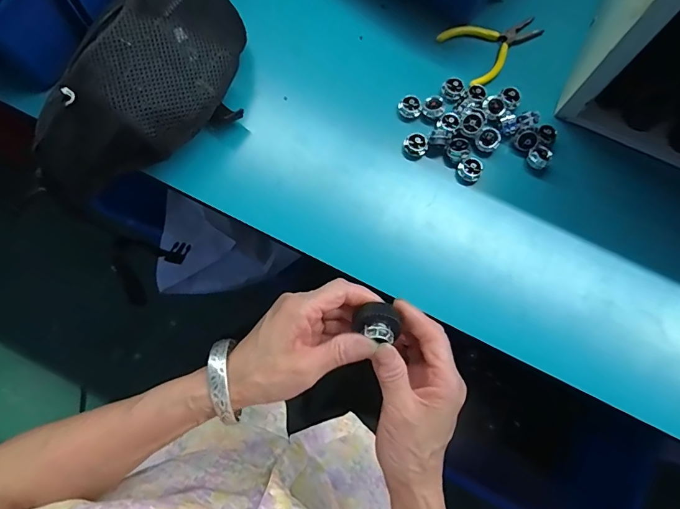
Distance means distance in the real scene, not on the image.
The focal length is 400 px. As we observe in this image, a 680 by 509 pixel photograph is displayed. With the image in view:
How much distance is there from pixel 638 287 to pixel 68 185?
0.565 meters

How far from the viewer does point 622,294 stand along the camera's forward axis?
0.405 meters

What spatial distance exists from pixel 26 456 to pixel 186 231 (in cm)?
58.3

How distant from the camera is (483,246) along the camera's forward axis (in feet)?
1.346

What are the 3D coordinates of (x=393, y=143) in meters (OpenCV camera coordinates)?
(0.059, -0.122, 0.443)

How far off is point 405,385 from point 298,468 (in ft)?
0.574

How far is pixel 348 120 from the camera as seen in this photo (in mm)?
448

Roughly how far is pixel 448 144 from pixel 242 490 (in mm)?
381

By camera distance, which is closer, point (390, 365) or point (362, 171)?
point (390, 365)

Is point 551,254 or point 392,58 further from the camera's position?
point 392,58

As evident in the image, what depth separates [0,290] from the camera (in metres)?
1.077

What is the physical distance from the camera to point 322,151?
0.440 meters

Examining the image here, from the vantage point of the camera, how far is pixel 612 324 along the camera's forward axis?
395mm

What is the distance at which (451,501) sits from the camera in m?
1.045

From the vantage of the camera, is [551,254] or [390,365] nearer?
[390,365]

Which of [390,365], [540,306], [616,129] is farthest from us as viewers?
[616,129]

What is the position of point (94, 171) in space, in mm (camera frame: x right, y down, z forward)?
(-227, -77, 372)

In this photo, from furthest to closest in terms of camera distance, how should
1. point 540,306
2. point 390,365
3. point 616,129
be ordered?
1. point 616,129
2. point 540,306
3. point 390,365

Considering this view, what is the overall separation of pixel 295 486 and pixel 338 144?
0.348 meters

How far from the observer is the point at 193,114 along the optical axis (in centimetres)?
38.8

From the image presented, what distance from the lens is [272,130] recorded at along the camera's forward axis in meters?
0.442

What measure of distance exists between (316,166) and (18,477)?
0.353 meters

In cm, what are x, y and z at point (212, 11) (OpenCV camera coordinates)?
(-13.6, -26.0, 42.9)
